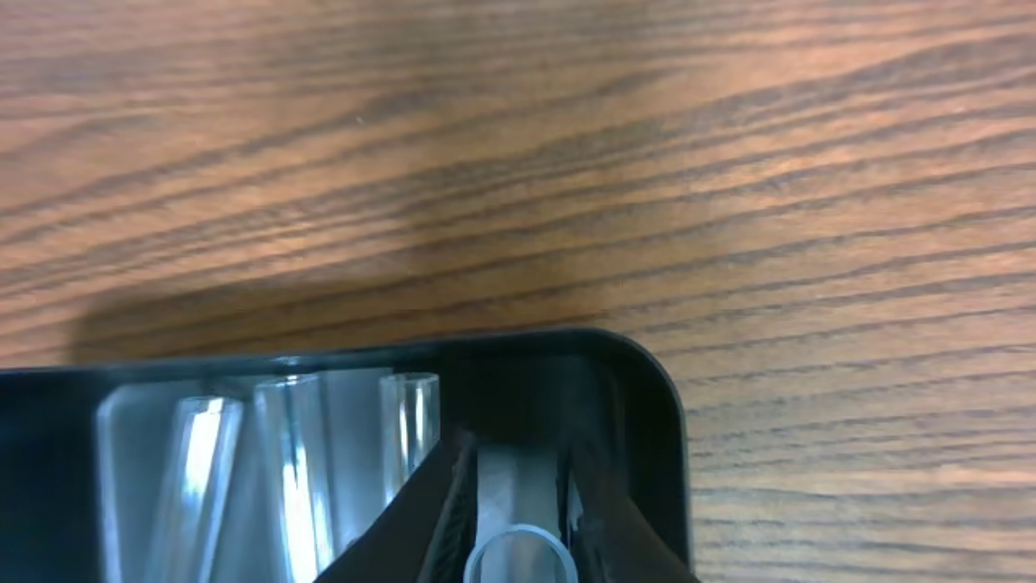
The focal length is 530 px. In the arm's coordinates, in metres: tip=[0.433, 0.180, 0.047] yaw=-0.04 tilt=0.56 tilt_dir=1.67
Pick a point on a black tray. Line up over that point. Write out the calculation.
Black tray: at (530, 379)
Spot straight below the gripper: (533, 411)
Offset right in the image ≈ -0.001 m
Offset up in the image ≈ 0.009 m
Image right, in the arm's axes = (cos(yaw), sin(yaw)) = (cos(-0.04), sin(-0.04)) = (0.999, -0.040)
Image up, in the arm's axes = (-sin(yaw), cos(yaw)) = (0.040, 0.999)
Move = offset right × image right + offset up × image up = -0.001 × (0.999, -0.040) + 0.009 × (0.040, 0.999) = (-0.001, 0.009) m
Target = tip + move = (0.433, 0.180) + (-0.001, 0.009) = (0.432, 0.189) m
Distance to move = √((-0.001)² + 0.009²) = 0.009 m
Lined up before moving (within 0.02 m)? 0.009 < 0.02, so yes
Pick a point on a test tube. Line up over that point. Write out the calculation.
Test tube: at (206, 420)
Spot straight below the gripper: (533, 411)
Offset right in the image ≈ -0.101 m
Offset up in the image ≈ -0.007 m
Image right, in the arm's axes = (cos(yaw), sin(yaw)) = (cos(-0.04), sin(-0.04)) = (0.999, -0.040)
Image up, in the arm's axes = (-sin(yaw), cos(yaw)) = (0.040, 0.999)
Move = offset right × image right + offset up × image up = -0.101 × (0.999, -0.040) + (-0.007) × (0.040, 0.999) = (-0.101, -0.003) m
Target = tip + move = (0.433, 0.180) + (-0.101, -0.003) = (0.332, 0.177) m
Distance to move = √((-0.101)² + (-0.003)²) = 0.101 m
Lined up before moving (within 0.02 m)? 0.101 ≥ 0.02, so no
